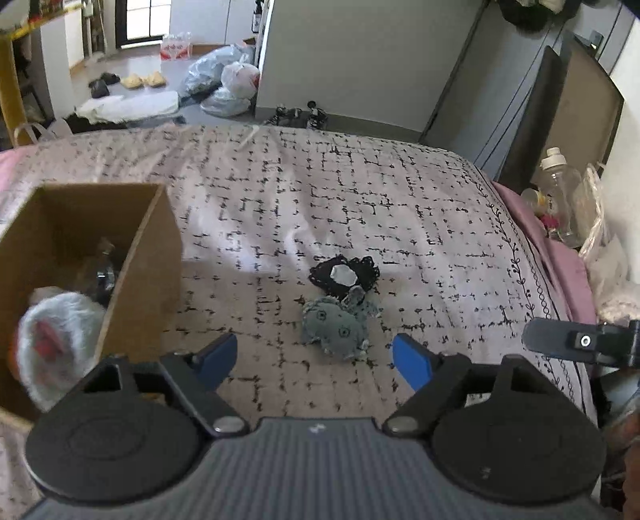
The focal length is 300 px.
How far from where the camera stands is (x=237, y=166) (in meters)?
0.374

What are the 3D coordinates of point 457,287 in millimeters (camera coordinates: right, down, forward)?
(168, 25, 325)

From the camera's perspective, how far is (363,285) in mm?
290

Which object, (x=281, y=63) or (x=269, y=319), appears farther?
(x=281, y=63)

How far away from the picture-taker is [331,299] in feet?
0.883

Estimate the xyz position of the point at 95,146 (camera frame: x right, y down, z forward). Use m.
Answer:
(-0.346, -0.189, 0.343)

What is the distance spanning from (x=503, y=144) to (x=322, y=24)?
34.96 inches

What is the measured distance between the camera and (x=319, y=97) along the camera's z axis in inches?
49.09

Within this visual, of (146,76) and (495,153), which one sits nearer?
(495,153)

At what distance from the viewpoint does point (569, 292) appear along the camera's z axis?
369 mm

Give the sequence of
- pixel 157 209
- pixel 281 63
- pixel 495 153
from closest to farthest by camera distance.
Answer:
pixel 157 209
pixel 495 153
pixel 281 63

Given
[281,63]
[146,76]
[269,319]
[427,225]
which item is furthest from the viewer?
[146,76]

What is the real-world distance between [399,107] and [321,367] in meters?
1.470

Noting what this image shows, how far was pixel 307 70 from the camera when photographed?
3.673 feet

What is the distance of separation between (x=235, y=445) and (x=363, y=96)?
1.503 meters

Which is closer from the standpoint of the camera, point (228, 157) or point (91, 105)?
point (228, 157)

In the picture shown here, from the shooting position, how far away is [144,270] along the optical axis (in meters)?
0.173

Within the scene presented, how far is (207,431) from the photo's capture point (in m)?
0.055

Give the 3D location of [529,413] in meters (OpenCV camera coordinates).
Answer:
(0.050, 0.035, 0.050)

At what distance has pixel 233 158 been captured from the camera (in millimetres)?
379

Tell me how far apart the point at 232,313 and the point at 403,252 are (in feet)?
0.680

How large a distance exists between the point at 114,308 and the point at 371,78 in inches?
56.43

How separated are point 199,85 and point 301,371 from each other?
4.864ft
